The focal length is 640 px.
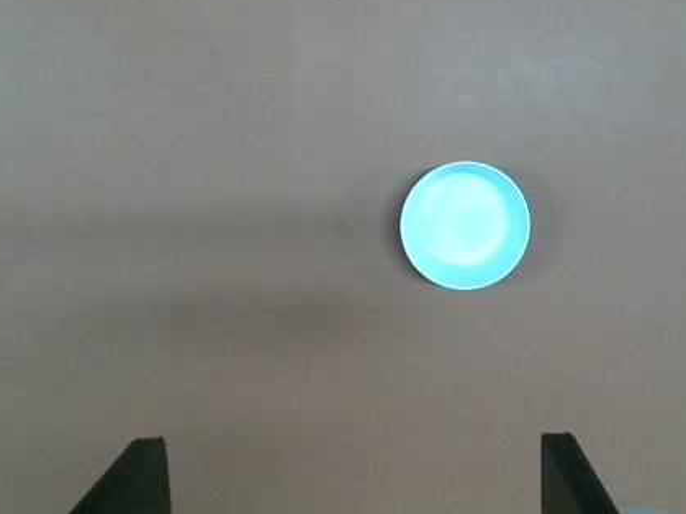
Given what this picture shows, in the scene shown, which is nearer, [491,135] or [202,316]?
[491,135]

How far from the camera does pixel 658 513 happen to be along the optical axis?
2.158ft

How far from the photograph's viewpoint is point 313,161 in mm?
626

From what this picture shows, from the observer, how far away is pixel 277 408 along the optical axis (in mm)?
681

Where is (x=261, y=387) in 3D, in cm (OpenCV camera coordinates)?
(-8.4, 13.4, 67.9)

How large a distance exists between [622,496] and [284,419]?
366 mm

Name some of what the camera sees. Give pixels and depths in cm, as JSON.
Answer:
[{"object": "blue bowl", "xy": [465, 225], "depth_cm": 61.4}]

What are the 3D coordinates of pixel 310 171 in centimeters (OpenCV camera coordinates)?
(-3.2, -8.5, 62.8)

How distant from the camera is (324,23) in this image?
0.598 meters

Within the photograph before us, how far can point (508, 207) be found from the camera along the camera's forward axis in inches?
23.51

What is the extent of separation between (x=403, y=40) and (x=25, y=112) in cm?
38.3

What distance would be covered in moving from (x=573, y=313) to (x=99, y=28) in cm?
54.8

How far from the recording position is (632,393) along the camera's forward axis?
2.086 feet

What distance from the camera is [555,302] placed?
2.055 feet

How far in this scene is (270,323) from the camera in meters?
0.664

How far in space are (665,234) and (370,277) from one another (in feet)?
0.971

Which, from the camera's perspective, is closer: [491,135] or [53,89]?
[491,135]
